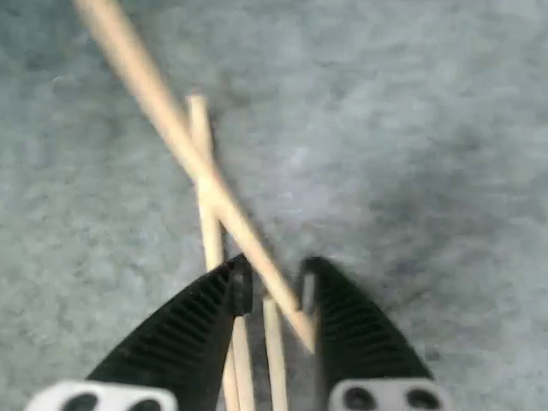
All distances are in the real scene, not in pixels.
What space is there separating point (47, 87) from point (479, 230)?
0.15 meters

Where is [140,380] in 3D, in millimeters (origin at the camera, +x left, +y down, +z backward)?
(27, 37, -81)

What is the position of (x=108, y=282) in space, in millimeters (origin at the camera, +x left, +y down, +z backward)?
(66, 33, -159)

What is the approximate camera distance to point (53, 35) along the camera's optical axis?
0.402ft

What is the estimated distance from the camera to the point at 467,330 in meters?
0.14

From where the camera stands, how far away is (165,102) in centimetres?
12.0

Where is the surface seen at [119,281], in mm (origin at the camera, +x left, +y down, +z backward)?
(61, 32, -158)

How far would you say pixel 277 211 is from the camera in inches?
5.19

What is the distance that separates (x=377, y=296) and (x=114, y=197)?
0.334ft

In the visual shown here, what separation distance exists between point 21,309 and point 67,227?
0.05m

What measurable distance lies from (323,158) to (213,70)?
0.04 meters

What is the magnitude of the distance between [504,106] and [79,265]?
6.22 inches

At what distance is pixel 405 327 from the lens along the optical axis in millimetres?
143

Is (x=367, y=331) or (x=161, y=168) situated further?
(x=161, y=168)

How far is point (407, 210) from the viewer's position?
0.403ft

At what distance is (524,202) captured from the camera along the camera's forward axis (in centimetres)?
11.6

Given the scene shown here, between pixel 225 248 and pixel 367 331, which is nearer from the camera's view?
pixel 367 331

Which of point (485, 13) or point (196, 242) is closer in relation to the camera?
point (485, 13)

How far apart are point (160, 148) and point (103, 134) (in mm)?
20

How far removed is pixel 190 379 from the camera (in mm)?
84

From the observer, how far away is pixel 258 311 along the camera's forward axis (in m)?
0.15
